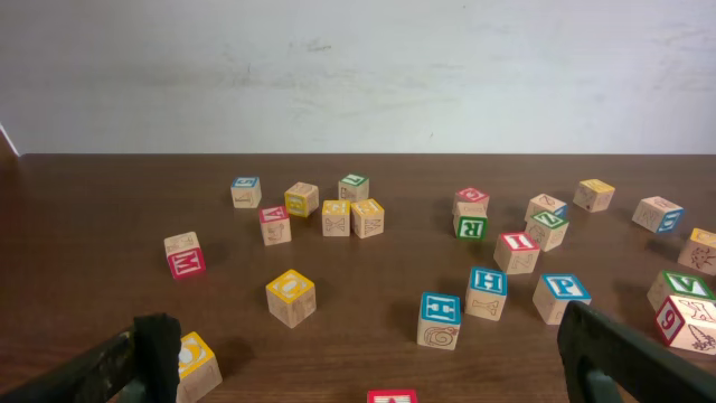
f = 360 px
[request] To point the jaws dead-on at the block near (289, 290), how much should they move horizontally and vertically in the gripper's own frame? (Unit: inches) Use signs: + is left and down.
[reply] (2.2, 4.9)
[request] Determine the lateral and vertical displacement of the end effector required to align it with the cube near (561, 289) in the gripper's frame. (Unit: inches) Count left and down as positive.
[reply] (-6.8, 5.0)
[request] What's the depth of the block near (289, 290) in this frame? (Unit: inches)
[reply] 11.8
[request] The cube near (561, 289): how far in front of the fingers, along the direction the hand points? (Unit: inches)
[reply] 6.7
